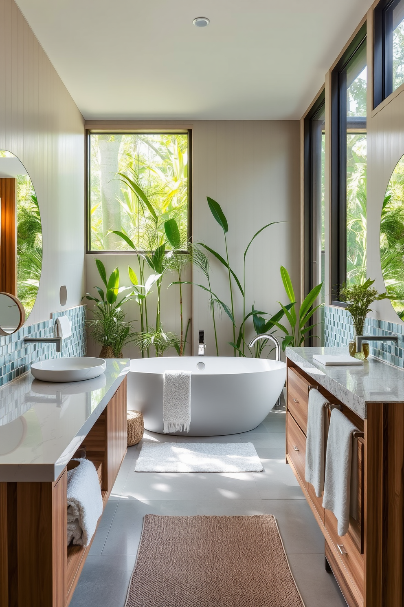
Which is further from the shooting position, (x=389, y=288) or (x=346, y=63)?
(x=346, y=63)

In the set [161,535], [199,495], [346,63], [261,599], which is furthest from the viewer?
[346,63]

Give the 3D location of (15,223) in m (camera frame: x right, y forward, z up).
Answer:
(-0.95, 2.42, 0.41)

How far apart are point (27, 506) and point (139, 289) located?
358 cm

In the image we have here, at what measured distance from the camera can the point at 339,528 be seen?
1618mm

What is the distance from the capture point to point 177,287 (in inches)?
189

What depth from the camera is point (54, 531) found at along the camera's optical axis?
1.24m

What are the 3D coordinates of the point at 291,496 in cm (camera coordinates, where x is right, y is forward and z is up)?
(52, 276, -112)

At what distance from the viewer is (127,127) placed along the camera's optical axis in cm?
468

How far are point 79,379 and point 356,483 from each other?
127 centimetres

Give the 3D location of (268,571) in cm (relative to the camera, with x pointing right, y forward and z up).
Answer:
(28, 204, -115)

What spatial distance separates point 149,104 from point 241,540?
3.57m

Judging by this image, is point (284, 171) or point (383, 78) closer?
point (383, 78)

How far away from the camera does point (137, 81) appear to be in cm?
374

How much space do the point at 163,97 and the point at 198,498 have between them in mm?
3204

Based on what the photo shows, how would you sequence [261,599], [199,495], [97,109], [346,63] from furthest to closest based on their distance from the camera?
1. [97,109]
2. [346,63]
3. [199,495]
4. [261,599]

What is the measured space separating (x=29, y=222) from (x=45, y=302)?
0.67 meters

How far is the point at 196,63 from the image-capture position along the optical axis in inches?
134

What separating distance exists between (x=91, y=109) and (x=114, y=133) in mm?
432

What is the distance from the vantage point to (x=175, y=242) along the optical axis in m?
4.51

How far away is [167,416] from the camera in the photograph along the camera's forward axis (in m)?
3.53

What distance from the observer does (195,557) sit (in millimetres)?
2135

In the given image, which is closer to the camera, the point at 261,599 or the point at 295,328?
the point at 261,599
